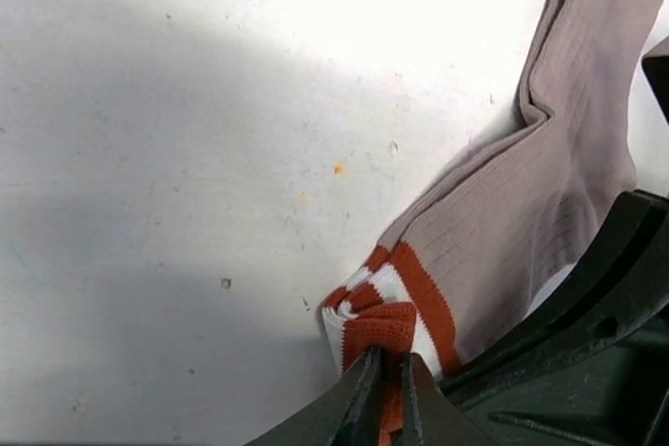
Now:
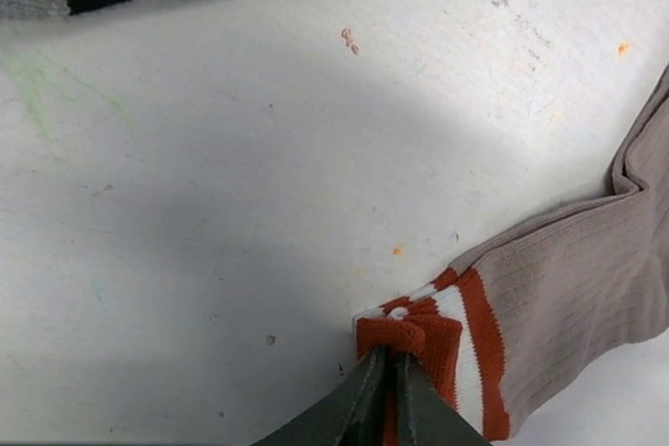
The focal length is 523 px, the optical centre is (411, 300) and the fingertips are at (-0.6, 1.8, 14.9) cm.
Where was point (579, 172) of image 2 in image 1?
[487, 109]
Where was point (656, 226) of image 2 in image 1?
[572, 146]
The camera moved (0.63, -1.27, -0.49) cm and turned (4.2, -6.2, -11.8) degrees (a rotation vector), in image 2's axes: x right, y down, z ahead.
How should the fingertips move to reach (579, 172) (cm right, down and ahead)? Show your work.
Match in image 1: (487, 109)
Lens distortion: small
With the camera's turn undone = (487, 109) rotated by (-4.2, 6.2, 11.8) degrees = (577, 172)
Disparity in x = 577 − 579 = -2 px, too small to triangulate
Depth ≈ 18.7 cm
Right of the camera = (x − centre x) × depth / focal length = (579 − 411) × 18.7 / 523 = 6.0 cm
Down from the camera = (y − centre y) × depth / focal length = (172 − 300) × 18.7 / 523 = -4.6 cm
From the fingertips = (right, down, depth) − fingertips = (6.0, -4.6, 18.7) − (-0.6, 1.8, 14.9) = (6.6, -6.4, 3.8) cm
Is that point where the fingertips would close? no
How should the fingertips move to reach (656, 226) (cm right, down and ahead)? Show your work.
Match in image 1: (572, 146)
Lens distortion: small
With the camera's turn undone = (572, 146) rotated by (-4.2, 6.2, 11.8) degrees = (658, 224)
Disparity in x = 658 − 656 = 2 px, too small to triangulate
Depth ≈ 22.0 cm
Right of the camera = (x − centre x) × depth / focal length = (656 − 411) × 22.0 / 523 = 10.3 cm
Down from the camera = (y − centre y) × depth / focal length = (226 − 300) × 22.0 / 523 = -3.1 cm
From the fingertips = (right, down, depth) − fingertips = (10.3, -3.1, 22.0) − (-0.6, 1.8, 14.9) = (10.9, -4.9, 7.1) cm
Is that point where the fingertips would close? no
